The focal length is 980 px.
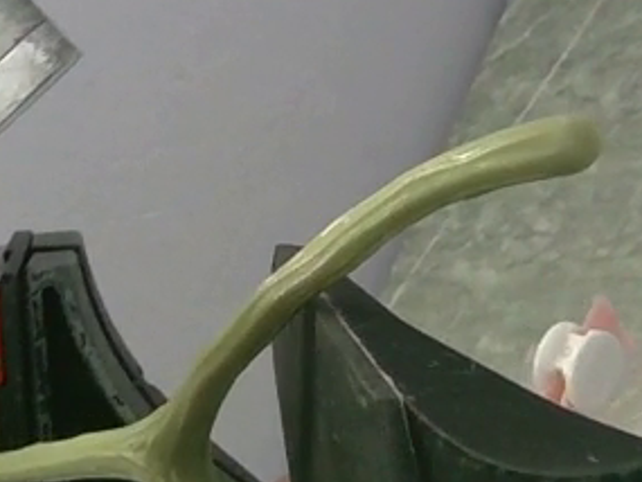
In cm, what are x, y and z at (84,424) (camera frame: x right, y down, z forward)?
(-5.0, 3.8, 20.4)

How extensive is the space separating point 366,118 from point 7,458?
0.59 meters

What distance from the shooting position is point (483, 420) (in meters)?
0.08

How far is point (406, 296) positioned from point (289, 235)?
0.307 ft

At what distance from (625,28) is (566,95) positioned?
5.3cm

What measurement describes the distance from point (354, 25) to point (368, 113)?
6.7 centimetres

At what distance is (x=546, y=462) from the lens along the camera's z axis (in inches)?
2.72

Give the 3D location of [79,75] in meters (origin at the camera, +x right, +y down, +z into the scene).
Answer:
(-0.164, -0.113, 0.645)

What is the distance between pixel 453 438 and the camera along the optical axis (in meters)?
0.08

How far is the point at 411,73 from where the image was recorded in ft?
2.52

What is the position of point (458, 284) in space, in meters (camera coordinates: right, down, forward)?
(0.084, 0.026, 0.655)

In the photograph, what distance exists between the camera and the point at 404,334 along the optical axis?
0.11 m

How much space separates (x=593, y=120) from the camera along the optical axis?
61.8 centimetres

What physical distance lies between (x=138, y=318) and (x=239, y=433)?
112 millimetres

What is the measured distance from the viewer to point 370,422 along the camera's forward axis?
0.301 feet

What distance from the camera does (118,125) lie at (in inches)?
26.00

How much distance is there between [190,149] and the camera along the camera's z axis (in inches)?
26.99
